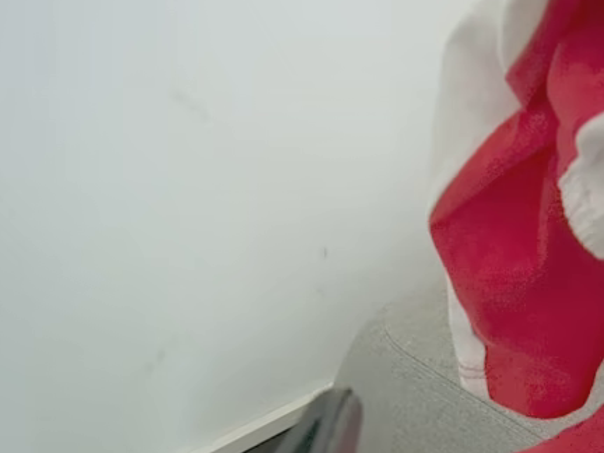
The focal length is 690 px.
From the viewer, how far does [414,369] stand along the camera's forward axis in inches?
19.41

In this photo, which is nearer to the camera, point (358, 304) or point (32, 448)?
point (32, 448)

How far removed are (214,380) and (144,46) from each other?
335 mm

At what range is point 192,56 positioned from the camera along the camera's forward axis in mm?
635

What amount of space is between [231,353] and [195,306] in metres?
0.077

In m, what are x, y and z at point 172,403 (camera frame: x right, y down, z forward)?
(-0.131, 0.182, 0.731)

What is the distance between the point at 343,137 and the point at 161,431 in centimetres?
35.8

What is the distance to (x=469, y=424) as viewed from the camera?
1.452 ft

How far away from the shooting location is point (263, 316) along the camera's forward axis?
0.768 metres

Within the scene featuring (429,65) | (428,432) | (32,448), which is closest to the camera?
(428,432)

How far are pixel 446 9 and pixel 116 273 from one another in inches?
17.29

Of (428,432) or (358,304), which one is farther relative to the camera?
(358,304)

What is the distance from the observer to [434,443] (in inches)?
18.07

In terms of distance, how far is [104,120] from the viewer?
60.9cm

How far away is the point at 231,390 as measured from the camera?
2.543 ft

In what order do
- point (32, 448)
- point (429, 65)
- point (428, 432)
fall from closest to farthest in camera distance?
point (428, 432) → point (32, 448) → point (429, 65)

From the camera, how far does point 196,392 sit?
2.440 ft

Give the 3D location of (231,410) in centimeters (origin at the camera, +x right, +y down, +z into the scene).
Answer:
(-7.9, 20.5, 78.3)

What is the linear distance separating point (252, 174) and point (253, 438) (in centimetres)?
31.0

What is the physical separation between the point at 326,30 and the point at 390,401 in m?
0.375

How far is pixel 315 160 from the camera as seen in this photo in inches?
29.31

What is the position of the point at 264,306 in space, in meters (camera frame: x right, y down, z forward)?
(-0.038, 0.087, 0.764)
